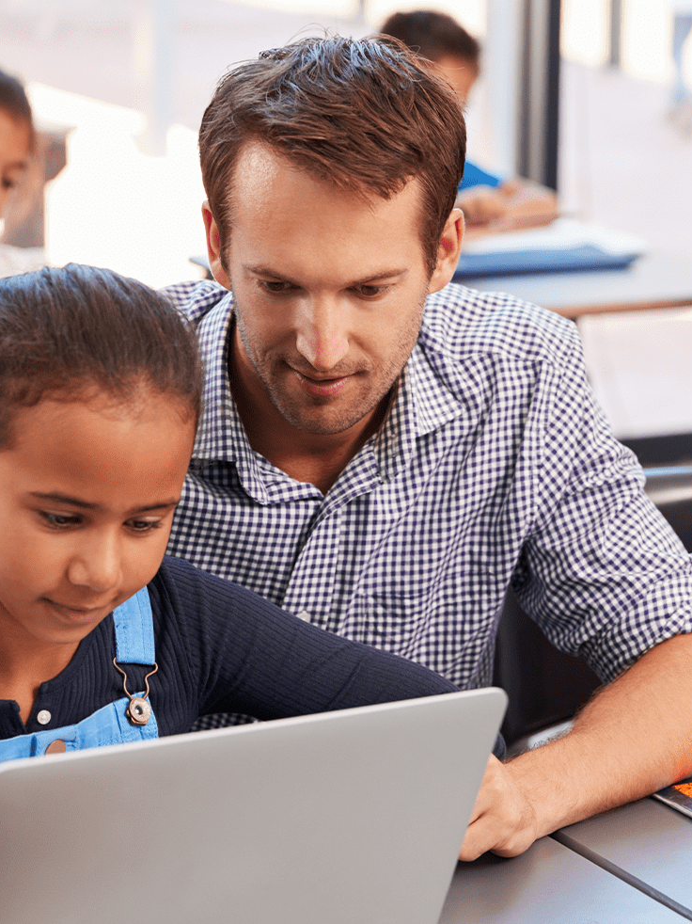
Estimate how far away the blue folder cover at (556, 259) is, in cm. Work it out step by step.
Edges: (456, 267), (636, 256)
Real span ≈ 35.1 cm
Apparent span = sqrt((636 - 456)^2 + (267 - 256)^2) = 180 px
Focal length ≈ 1640 px
Distance = focal length * real span / apparent span = 1640 * 35.1 / 180 = 319.8 cm
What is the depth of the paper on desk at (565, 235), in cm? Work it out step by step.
Edges: (463, 243), (647, 246)
Real span ≈ 37.4 cm
Apparent span = sqrt((647 - 463)^2 + (246 - 243)^2) = 184 px
Distance = focal length * real span / apparent span = 1640 * 37.4 / 184 = 333.3 cm
